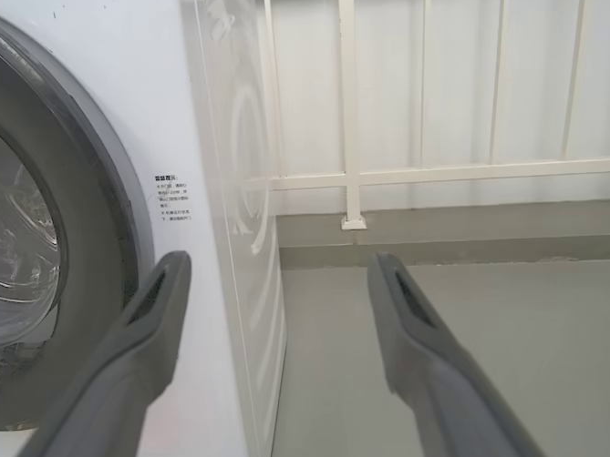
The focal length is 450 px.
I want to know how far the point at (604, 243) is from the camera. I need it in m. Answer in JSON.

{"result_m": 1.204}

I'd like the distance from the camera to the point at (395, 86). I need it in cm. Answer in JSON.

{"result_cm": 123.6}

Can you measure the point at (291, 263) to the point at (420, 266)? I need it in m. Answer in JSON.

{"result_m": 0.346}

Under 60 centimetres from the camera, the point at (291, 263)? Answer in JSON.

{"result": false}

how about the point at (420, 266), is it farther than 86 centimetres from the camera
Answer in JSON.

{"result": true}

